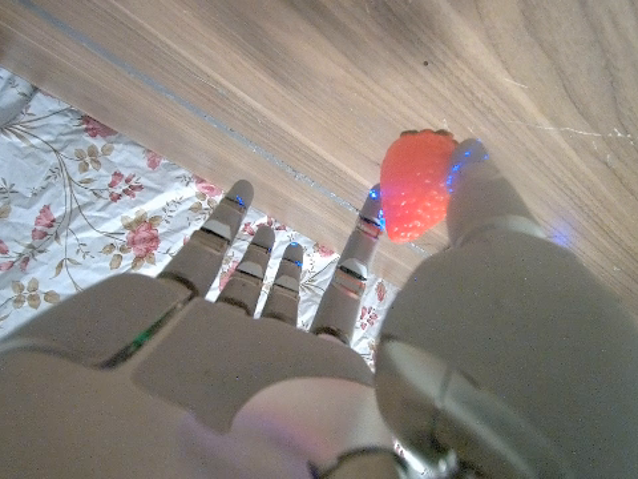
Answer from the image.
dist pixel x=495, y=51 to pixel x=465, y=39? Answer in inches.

approximately 0.6 inches

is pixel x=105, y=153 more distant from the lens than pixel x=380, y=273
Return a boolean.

false

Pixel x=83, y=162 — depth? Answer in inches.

approximately 19.9 inches

